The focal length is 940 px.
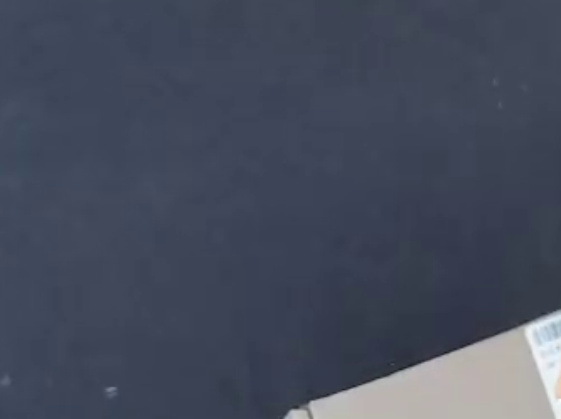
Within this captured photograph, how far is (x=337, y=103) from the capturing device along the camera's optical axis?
0.491 meters

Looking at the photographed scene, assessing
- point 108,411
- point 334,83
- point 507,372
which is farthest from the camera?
point 334,83

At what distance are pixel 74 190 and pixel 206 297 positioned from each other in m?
0.084

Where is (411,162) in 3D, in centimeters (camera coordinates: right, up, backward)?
(6.9, 2.4, -48.1)

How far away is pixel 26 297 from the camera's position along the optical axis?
422mm

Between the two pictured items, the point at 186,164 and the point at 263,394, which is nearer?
the point at 263,394

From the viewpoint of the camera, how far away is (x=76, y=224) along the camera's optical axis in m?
0.442

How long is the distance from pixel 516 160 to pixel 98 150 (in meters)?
0.222

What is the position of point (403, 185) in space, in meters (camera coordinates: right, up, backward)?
(0.063, 0.012, -0.475)

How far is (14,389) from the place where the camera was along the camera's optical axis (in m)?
0.402

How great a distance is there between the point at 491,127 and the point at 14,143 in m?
0.254

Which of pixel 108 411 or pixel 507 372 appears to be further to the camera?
pixel 108 411

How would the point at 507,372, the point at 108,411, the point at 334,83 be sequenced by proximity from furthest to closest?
1. the point at 334,83
2. the point at 108,411
3. the point at 507,372

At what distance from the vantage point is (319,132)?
48.2 cm

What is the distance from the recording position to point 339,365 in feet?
1.406

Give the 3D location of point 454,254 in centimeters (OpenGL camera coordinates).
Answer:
(8.8, -2.3, -46.1)

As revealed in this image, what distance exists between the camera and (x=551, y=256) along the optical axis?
46.8cm

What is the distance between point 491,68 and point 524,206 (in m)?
0.088

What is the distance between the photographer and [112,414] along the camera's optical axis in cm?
40.4

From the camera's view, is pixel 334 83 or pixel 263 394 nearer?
pixel 263 394

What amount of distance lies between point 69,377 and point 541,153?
0.276m

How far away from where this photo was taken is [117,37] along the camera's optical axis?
1.611 ft

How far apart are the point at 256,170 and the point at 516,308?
150mm
